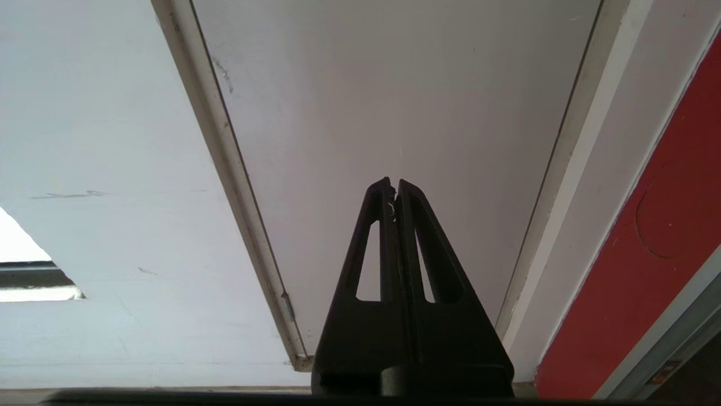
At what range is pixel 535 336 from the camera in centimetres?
89.2

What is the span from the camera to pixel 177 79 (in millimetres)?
489

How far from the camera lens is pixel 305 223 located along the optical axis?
0.70m

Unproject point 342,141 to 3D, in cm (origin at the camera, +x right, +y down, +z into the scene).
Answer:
(-3.4, -10.6, 58.5)

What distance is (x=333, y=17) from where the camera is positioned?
1.529 feet

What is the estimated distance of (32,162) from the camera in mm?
586

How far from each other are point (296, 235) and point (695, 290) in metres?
0.62

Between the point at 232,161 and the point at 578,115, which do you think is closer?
the point at 578,115

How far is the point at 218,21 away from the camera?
46.8 cm

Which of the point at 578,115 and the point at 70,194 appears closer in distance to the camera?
the point at 578,115

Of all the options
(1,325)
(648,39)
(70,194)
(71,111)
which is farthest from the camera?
(1,325)

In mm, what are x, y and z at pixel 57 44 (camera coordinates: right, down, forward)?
(-391, -208, 464)

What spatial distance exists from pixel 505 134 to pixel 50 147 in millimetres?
709

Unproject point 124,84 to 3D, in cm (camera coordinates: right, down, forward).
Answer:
(-32.7, -16.7, 49.6)

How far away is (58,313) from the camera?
0.89 metres

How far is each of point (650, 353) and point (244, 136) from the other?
2.362 feet

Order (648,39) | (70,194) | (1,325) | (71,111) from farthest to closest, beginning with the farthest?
(1,325)
(70,194)
(71,111)
(648,39)

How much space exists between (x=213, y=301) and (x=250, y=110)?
19.07 inches

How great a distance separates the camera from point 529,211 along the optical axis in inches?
26.63

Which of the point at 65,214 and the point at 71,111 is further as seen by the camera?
the point at 65,214

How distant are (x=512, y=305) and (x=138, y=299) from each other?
863 mm

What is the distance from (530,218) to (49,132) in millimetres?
809

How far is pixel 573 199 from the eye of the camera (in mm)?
611
